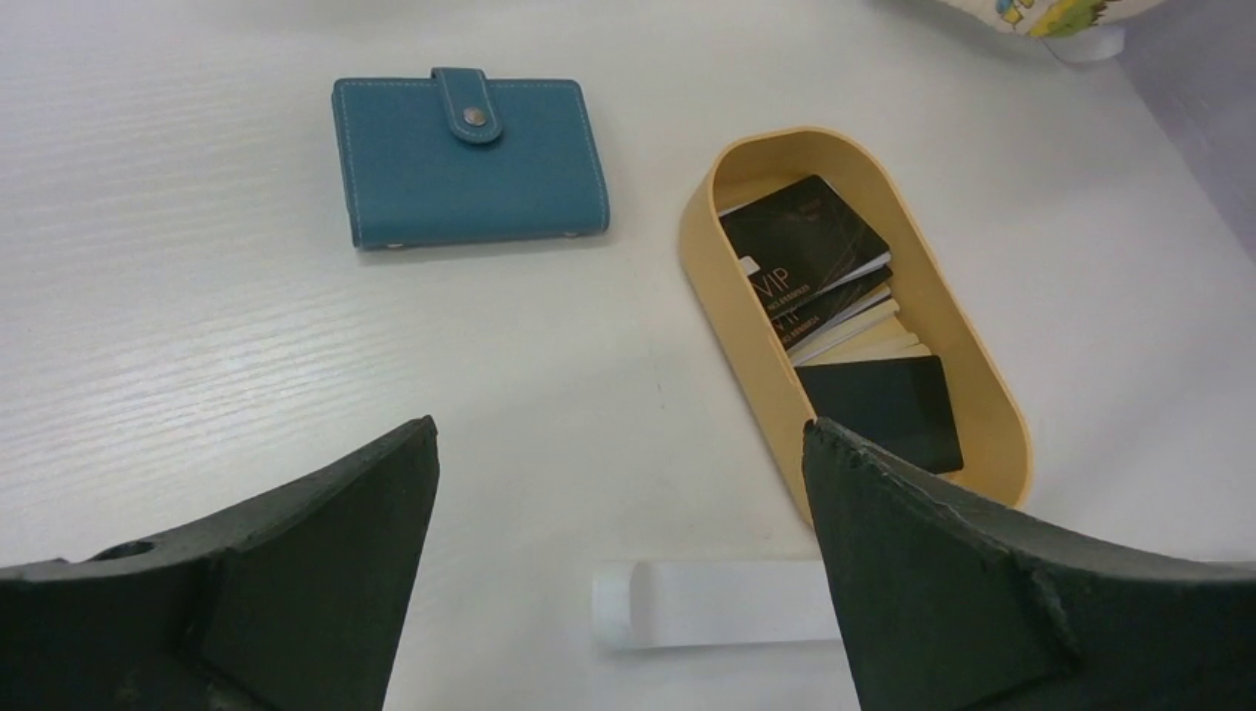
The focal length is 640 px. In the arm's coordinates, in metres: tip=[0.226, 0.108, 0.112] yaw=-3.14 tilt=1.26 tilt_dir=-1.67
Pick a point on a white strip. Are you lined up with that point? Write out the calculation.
White strip: at (668, 603)
Going straight down, the gripper lands at: (532, 494)
Gap right in the image ≈ 0.048 m
Gap up in the image ≈ -0.039 m
Image right, in the arm's axes = (cos(yaw), sin(yaw)) = (cos(-3.14), sin(-3.14)) = (-1.000, -0.002)
Image up, in the arm's axes = (-sin(yaw), cos(yaw)) = (0.002, -1.000)
Move = gap right × image right + gap up × image up = 0.048 × (-1.000, -0.002) + (-0.039) × (0.002, -1.000) = (-0.048, 0.039) m
New position = tip + move = (0.226, 0.108) + (-0.048, 0.039) = (0.178, 0.147) m
Distance to move = √((-0.048)² + 0.039²) = 0.062 m
Lined up (within 0.02 m)? 0.062 ≥ 0.02, so no
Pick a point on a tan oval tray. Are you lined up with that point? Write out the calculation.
Tan oval tray: at (765, 162)
Going straight down, the gripper lands at: (532, 494)
Gap right in the image ≈ 0.095 m
Gap up in the image ≈ 0.153 m
Image right, in the arm's axes = (cos(yaw), sin(yaw)) = (cos(-3.14), sin(-3.14)) = (-1.000, -0.002)
Image up, in the arm's axes = (-sin(yaw), cos(yaw)) = (0.002, -1.000)
Move = gap right × image right + gap up × image up = 0.095 × (-1.000, -0.002) + 0.153 × (0.002, -1.000) = (-0.095, -0.153) m
New position = tip + move = (0.226, 0.108) + (-0.095, -0.153) = (0.131, -0.045) m
Distance to move = √((-0.095)² + (-0.153)²) = 0.180 m
Lined up (within 0.02 m)? 0.180 ≥ 0.02, so no
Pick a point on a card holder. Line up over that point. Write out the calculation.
Card holder: at (468, 148)
Going straight down, the gripper lands at: (532, 494)
Gap right in the image ≈ -0.037 m
Gap up in the image ≈ 0.134 m
Image right, in the arm's axes = (cos(yaw), sin(yaw)) = (cos(-3.14), sin(-3.14)) = (-1.000, -0.002)
Image up, in the arm's axes = (-sin(yaw), cos(yaw)) = (0.002, -1.000)
Move = gap right × image right + gap up × image up = -0.037 × (-1.000, -0.002) + 0.134 × (0.002, -1.000) = (0.037, -0.134) m
New position = tip + move = (0.226, 0.108) + (0.037, -0.134) = (0.263, -0.026) m
Distance to move = √(0.037² + (-0.134)²) = 0.139 m
Lined up already (within 0.02 m)? 0.139 ≥ 0.02, so no
